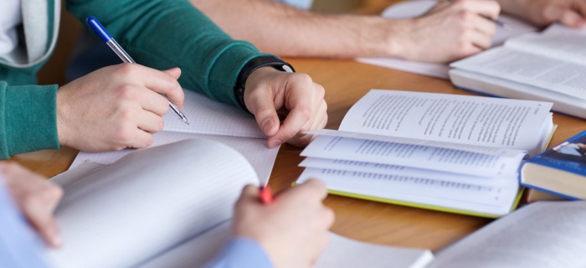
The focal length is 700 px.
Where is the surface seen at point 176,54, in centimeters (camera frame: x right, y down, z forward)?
(-20, -14, 121)

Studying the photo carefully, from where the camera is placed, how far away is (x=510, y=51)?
133cm

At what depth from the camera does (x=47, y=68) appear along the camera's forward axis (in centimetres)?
199

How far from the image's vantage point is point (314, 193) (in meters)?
0.66

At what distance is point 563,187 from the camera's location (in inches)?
31.5

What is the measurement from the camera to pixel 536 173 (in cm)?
81

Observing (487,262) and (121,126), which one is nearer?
(487,262)

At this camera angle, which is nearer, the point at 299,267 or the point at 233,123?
the point at 299,267

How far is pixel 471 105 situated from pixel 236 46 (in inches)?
15.1

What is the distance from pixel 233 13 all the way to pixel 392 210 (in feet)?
2.41

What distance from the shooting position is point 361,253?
709 millimetres

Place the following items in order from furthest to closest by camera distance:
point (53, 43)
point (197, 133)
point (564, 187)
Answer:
point (53, 43) → point (197, 133) → point (564, 187)

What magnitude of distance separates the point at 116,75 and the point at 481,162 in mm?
491

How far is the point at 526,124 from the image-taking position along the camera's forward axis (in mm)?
945

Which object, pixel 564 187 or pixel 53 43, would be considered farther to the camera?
pixel 53 43

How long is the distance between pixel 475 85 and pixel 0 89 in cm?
75

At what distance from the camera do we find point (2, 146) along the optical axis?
94 centimetres

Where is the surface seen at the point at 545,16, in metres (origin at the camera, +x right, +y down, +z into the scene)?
(0.54, -0.25, 1.50)

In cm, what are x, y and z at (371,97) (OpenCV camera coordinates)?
(12, -6, 108)

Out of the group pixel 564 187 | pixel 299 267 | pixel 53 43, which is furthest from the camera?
pixel 53 43

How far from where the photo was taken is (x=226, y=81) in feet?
3.56

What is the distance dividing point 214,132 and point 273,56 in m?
0.17

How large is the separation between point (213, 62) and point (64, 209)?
0.50 metres
